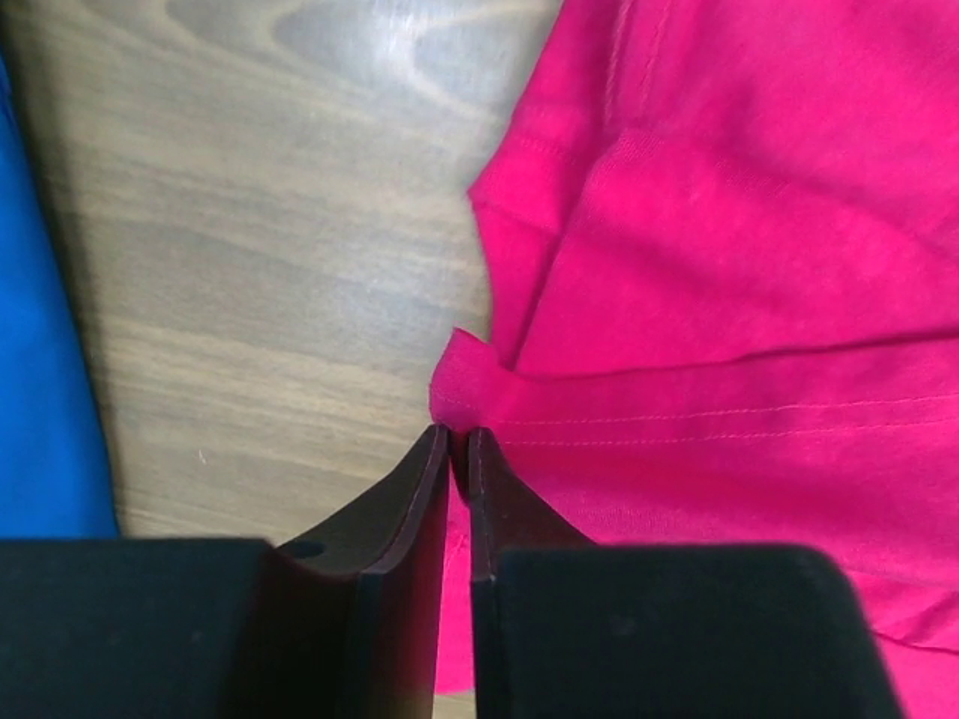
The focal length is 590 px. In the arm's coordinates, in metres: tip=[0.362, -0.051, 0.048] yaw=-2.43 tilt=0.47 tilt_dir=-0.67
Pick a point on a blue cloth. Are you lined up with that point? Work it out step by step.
Blue cloth: pixel (54, 471)
Spot straight below the gripper: (467, 408)
Gap right in the image ≈ -0.137 m
Gap up in the image ≈ -0.031 m
Image right, in the arm's axes = (cos(yaw), sin(yaw)) = (cos(-2.43), sin(-2.43)) = (-0.757, -0.653)
Image up, in the arm's axes = (-sin(yaw), cos(yaw)) = (0.653, -0.757)
Move = gap right × image right + gap up × image up = -0.137 × (-0.757, -0.653) + (-0.031) × (0.653, -0.757) = (0.083, 0.113) m
Target = tip + move = (0.362, -0.051) + (0.083, 0.113) = (0.445, 0.062) m
Length of the move = √(0.083² + 0.113²) = 0.140 m
Lined up (within 0.02 m)? 0.140 ≥ 0.02, so no
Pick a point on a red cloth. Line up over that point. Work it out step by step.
Red cloth: pixel (717, 193)
Spot straight below the gripper: (467, 408)
Gap right in the image ≈ 0.062 m
Gap up in the image ≈ 0.058 m
Image right, in the arm's axes = (cos(yaw), sin(yaw)) = (cos(-2.43), sin(-2.43)) = (-0.757, -0.653)
Image up, in the arm's axes = (-sin(yaw), cos(yaw)) = (0.653, -0.757)
Move = gap right × image right + gap up × image up = 0.062 × (-0.757, -0.653) + 0.058 × (0.653, -0.757) = (-0.009, -0.084) m
Target = tip + move = (0.362, -0.051) + (-0.009, -0.084) = (0.353, -0.135) m
Length of the move = √((-0.009)² + (-0.084)²) = 0.084 m
Lined up already (within 0.02 m)? 0.084 ≥ 0.02, so no
